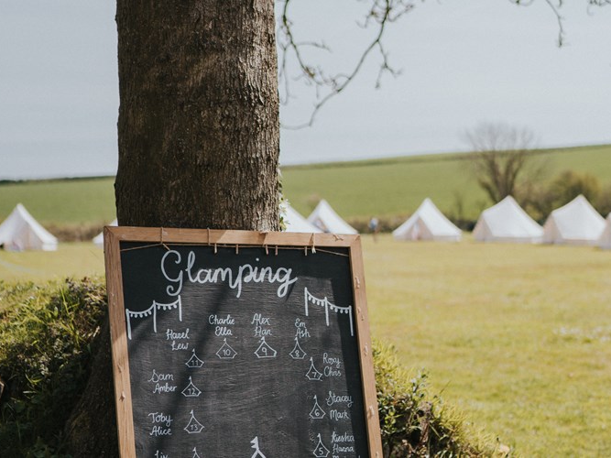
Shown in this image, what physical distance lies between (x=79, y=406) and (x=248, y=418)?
3.72 ft

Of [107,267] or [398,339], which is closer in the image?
[107,267]

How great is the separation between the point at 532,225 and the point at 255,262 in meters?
34.6

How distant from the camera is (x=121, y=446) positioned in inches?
103

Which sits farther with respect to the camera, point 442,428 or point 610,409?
point 610,409

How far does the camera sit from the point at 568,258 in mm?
23943

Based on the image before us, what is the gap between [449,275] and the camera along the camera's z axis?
18867 mm

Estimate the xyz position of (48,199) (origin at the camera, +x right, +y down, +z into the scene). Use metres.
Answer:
(-17.16, -1.99, 45.26)

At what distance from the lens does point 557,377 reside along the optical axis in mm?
7880

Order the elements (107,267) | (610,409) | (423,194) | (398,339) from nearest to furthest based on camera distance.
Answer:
1. (107,267)
2. (610,409)
3. (398,339)
4. (423,194)

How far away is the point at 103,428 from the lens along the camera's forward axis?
3.30 m

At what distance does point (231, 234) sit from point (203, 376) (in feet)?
2.06

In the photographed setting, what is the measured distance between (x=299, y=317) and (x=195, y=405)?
0.60 meters

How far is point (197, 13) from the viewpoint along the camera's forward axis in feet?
10.6

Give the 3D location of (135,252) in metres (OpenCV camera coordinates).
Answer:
(-0.72, 0.10, 2.87)

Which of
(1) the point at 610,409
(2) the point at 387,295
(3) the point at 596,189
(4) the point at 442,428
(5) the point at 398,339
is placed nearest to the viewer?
(4) the point at 442,428

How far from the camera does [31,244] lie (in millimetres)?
28567

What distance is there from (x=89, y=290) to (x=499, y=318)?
8.84m

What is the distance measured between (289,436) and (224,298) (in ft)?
2.17

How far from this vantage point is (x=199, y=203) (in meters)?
3.19

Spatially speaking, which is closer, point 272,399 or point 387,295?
point 272,399

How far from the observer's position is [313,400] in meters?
2.98

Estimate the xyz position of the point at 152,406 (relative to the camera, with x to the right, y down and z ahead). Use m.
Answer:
(-0.61, 0.71, 2.71)
